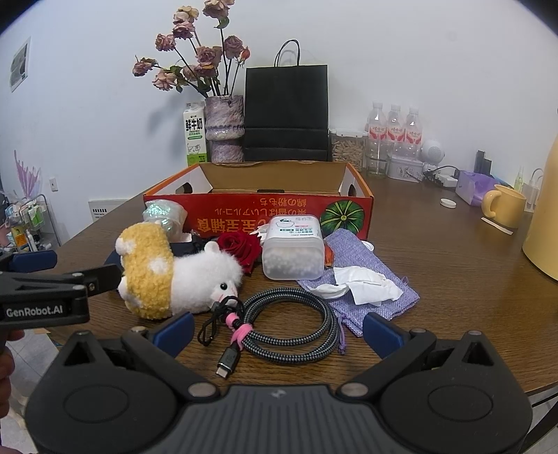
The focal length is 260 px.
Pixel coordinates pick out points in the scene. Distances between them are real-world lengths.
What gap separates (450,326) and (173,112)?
1066mm

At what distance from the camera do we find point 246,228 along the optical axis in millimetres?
357

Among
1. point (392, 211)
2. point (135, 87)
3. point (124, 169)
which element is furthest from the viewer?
point (124, 169)

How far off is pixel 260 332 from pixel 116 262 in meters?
0.203

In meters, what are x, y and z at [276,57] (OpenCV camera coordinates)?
(-0.011, -0.645, 0.685)

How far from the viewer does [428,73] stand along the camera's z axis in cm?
60.3

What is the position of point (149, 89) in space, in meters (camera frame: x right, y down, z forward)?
(-0.533, -0.662, 0.806)

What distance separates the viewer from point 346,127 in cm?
77.4

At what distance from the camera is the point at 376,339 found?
0.112 meters

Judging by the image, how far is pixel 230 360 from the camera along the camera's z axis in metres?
0.187

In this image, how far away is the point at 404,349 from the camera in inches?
2.89

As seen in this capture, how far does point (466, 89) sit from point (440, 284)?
0.813 m

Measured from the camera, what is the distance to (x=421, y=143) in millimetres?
707

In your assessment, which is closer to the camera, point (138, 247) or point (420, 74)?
point (138, 247)

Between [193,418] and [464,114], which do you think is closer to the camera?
[193,418]

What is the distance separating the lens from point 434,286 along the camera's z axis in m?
0.272

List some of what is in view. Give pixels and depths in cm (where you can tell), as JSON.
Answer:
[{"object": "purple cloth", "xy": [357, 255], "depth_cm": 29.5}, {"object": "whole coiled cable", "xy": [286, 324]}, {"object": "counter", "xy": [453, 272], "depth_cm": 29.2}]

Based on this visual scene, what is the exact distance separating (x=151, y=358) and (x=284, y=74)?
79.5 cm
